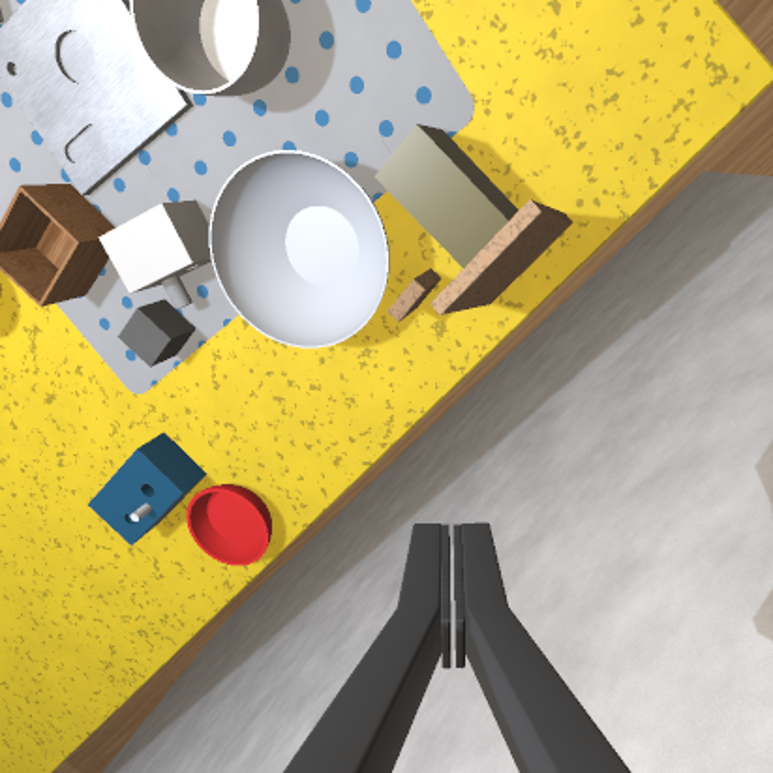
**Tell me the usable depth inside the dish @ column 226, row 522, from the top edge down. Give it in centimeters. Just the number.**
2.1

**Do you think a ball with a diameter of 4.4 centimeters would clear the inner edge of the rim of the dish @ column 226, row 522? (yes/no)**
yes

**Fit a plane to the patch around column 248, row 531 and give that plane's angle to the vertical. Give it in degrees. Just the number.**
90

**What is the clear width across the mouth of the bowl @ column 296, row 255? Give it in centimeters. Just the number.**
14.6

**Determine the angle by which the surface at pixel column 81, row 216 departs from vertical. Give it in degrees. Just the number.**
0

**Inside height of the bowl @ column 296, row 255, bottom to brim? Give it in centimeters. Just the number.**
4.9

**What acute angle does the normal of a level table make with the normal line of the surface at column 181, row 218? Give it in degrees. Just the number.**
89

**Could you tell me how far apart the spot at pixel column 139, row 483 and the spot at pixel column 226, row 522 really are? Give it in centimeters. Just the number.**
9.6

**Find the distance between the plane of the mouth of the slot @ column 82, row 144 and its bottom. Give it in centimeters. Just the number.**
0.4

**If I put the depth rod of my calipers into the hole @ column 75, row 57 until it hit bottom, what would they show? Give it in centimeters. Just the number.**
0.5

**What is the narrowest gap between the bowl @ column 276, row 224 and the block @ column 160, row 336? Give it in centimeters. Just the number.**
8.2

